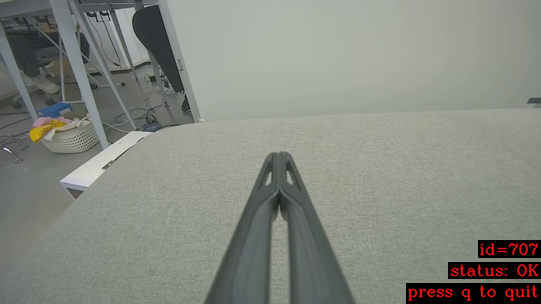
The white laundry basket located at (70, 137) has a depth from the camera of 108 cm.
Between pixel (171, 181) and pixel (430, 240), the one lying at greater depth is pixel (171, 181).
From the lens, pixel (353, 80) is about 65 cm away.
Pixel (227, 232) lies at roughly 24 cm from the camera.
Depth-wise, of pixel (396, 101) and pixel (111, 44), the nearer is pixel (396, 101).
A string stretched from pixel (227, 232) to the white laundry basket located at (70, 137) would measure 135 cm.
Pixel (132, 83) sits 230 cm from the camera.
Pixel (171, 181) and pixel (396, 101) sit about 71 cm from each other.
